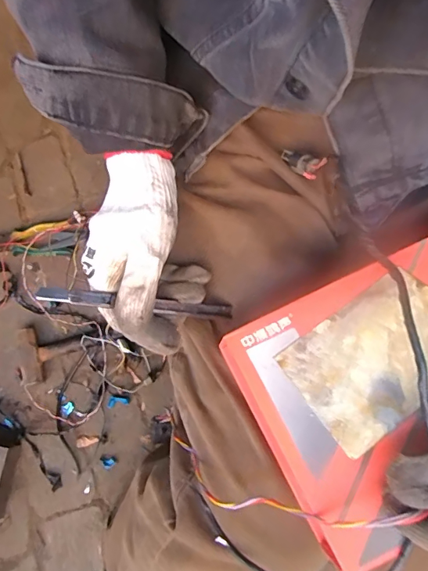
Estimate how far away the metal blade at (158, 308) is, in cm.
33.6
